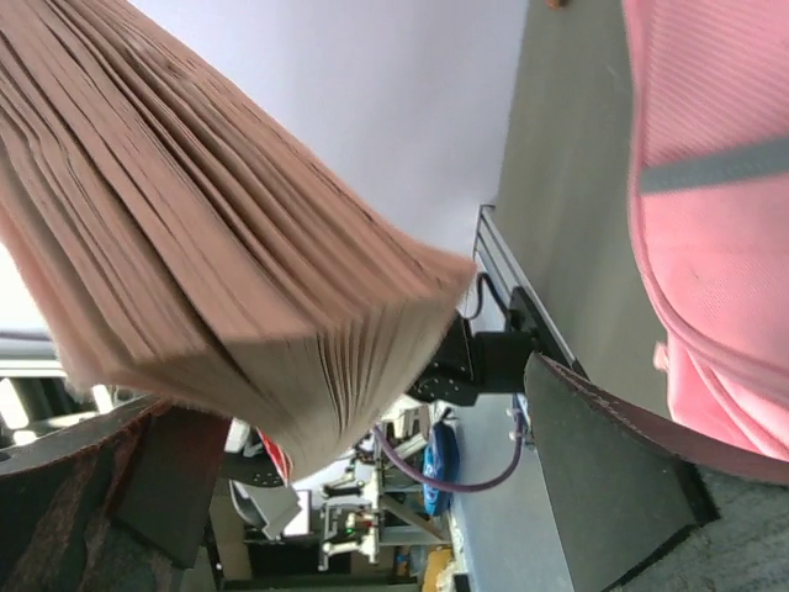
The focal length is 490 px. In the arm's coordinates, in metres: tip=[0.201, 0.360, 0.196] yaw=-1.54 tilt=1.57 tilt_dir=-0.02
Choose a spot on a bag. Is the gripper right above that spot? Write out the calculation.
Bag: pixel (708, 58)
Spot straight below the gripper: (729, 382)
Error right in the image ≈ 0.077 m (as if seen from straight overhead; perspective puts the point's pixel left of the landing spot)
Error up in the image ≈ 0.060 m
Image right, in the arm's axes = (cos(yaw), sin(yaw)) = (cos(-1.54), sin(-1.54)) = (0.031, -1.000)
Image up, in the arm's axes = (-sin(yaw), cos(yaw)) = (1.000, 0.031)
Move = error right × image right + error up × image up = 0.077 × (0.031, -1.000) + 0.060 × (1.000, 0.031) = (0.062, -0.075) m
New position = tip + move = (0.201, 0.360) + (0.062, -0.075) = (0.263, 0.285) m
Distance to move = √(0.062² + (-0.075)²) = 0.097 m
Lined up (within 0.02 m)? 0.097 ≥ 0.02, so no
